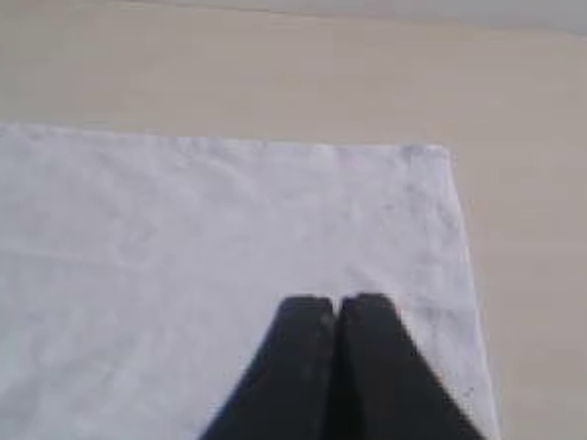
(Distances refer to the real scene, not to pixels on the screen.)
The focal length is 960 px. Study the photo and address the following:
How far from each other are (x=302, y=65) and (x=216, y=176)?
14.3 centimetres

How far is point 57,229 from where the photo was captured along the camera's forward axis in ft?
1.514

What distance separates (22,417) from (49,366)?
2.6 cm

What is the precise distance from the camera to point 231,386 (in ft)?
1.278

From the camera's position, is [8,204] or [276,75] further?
[276,75]

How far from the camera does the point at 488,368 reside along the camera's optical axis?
1.329 feet

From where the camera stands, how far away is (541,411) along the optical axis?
1.273 feet

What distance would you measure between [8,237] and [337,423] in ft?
1.240

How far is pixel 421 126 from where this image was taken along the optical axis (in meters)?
0.563

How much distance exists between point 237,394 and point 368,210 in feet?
1.311

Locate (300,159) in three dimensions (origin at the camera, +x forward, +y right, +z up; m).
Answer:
(0.526, 0.004, 0.033)

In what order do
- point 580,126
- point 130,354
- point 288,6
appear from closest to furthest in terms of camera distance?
point 130,354 < point 580,126 < point 288,6

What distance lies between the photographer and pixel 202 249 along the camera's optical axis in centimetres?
45.7

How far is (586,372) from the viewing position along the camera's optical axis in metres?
0.406

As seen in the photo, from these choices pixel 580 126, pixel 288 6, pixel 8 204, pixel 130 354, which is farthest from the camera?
pixel 288 6

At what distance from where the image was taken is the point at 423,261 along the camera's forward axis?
1.508 ft

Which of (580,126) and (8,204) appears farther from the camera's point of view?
(580,126)

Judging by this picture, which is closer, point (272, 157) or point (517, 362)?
point (517, 362)

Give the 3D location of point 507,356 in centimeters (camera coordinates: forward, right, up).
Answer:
(41.1, 9.0, -5.7)

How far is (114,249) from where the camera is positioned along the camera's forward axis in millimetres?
450

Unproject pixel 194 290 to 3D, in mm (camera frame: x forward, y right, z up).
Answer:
(434, -43, -30)

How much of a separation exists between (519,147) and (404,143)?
6.7 centimetres
